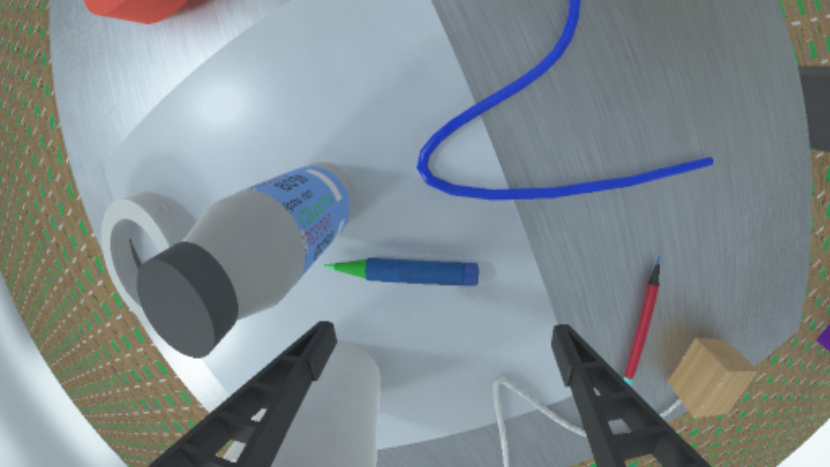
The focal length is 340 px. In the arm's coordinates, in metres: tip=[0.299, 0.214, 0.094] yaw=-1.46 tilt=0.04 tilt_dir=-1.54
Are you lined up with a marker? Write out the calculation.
Marker: at (410, 271)
Spot straight below the gripper: (443, 276)
Error right in the picture ≈ -0.018 m
Error up in the picture ≈ 0.003 m
Picture right, in the arm's axes = (cos(yaw), sin(yaw)) = (cos(-1.46), sin(-1.46)) = (0.111, -0.994)
Picture up, in the arm's axes = (-sin(yaw), cos(yaw)) = (0.994, 0.111)
Move = error right × picture right + error up × picture up = -0.018 × (0.111, -0.994) + 0.003 × (0.994, 0.111) = (0.001, 0.018) m
New position = tip + move = (0.299, 0.214) + (0.001, 0.018) = (0.300, 0.232) m
Length of the move = √(0.001² + 0.018²) = 0.018 m
Lined up (within 0.02 m)? 0.018 < 0.02, so yes
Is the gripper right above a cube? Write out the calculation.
Cube: at (710, 377)
Spot straight below the gripper: (443, 276)
Error right in the picture ≈ 0.200 m
Error up in the picture ≈ -0.092 m
Picture right, in the arm's axes = (cos(yaw), sin(yaw)) = (cos(-1.46), sin(-1.46)) = (0.111, -0.994)
Picture up, in the arm's axes = (-sin(yaw), cos(yaw)) = (0.994, 0.111)
Move = error right × picture right + error up × picture up = 0.200 × (0.111, -0.994) + (-0.092) × (0.994, 0.111) = (-0.069, -0.209) m
New position = tip + move = (0.299, 0.214) + (-0.069, -0.209) = (0.230, 0.005) m
Length of the move = √((-0.069)² + (-0.209)²) = 0.220 m
Lined up (within 0.02 m)? 0.220 ≥ 0.02, so no
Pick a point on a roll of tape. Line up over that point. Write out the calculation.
Roll of tape: at (119, 239)
Spot straight below the gripper: (443, 276)
Error right in the picture ≈ -0.263 m
Error up in the picture ≈ 0.019 m
Picture right, in the arm's axes = (cos(yaw), sin(yaw)) = (cos(-1.46), sin(-1.46)) = (0.111, -0.994)
Picture up, in the arm's axes = (-sin(yaw), cos(yaw)) = (0.994, 0.111)
Move = error right × picture right + error up × picture up = -0.263 × (0.111, -0.994) + 0.019 × (0.994, 0.111) = (-0.010, 0.264) m
New position = tip + move = (0.299, 0.214) + (-0.010, 0.264) = (0.289, 0.478) m
Length of the move = √((-0.010)² + 0.264²) = 0.264 m
Lined up to begin with (within 0.02 m)? 0.264 ≥ 0.02, so no
